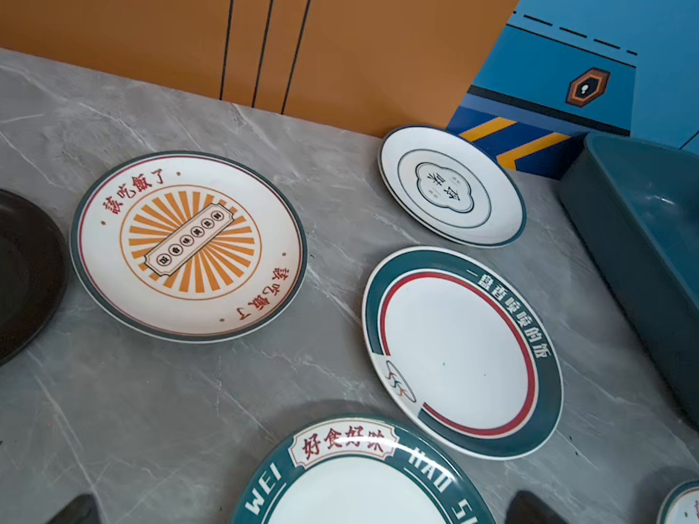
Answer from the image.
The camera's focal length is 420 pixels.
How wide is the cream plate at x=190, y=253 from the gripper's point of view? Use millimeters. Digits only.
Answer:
177
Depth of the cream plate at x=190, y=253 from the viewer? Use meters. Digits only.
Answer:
0.335
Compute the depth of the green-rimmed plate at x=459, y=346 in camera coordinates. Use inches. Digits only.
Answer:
14.5
